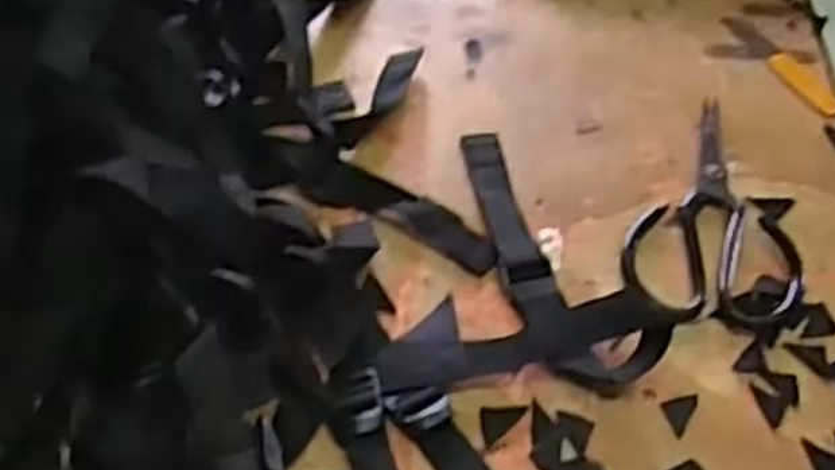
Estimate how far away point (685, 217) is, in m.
0.627
